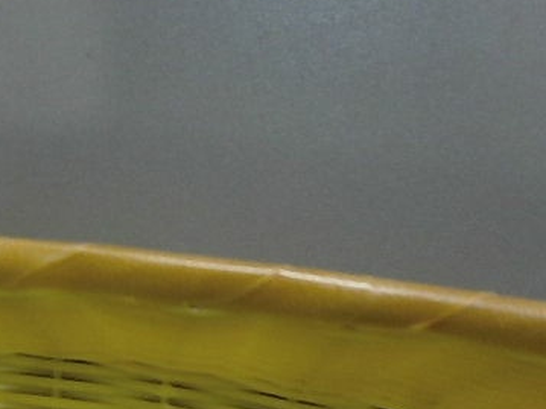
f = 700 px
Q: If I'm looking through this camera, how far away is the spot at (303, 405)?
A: 209 millimeters
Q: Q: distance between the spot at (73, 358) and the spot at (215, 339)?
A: 54 millimeters
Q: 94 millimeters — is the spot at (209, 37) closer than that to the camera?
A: no
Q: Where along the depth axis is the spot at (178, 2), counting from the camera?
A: 229 millimeters
